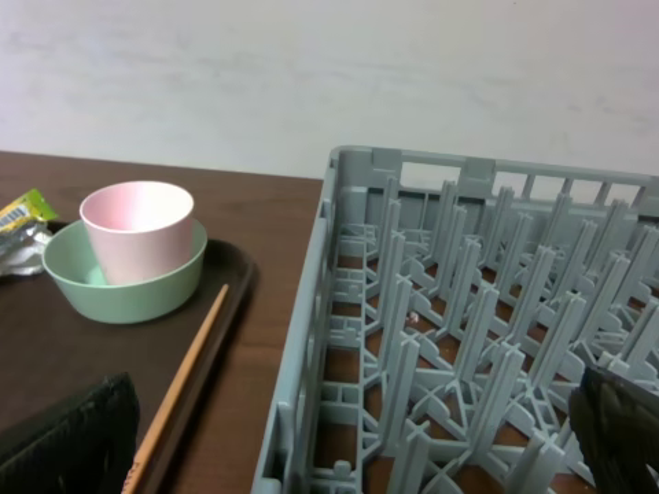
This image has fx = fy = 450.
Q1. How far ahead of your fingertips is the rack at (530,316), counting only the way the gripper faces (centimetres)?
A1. 21.1 centimetres

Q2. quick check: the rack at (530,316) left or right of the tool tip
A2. right

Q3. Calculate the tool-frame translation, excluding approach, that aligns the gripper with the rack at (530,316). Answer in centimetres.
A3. right by 13.6 centimetres, then down by 11.6 centimetres

